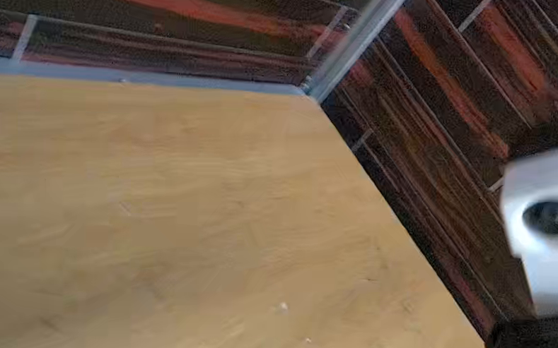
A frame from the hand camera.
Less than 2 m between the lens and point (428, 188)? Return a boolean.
True
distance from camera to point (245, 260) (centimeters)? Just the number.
55.2
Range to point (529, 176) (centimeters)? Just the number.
15.9
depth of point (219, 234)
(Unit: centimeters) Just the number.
55.8
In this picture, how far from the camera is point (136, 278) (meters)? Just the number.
0.460
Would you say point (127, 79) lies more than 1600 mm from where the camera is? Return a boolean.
False
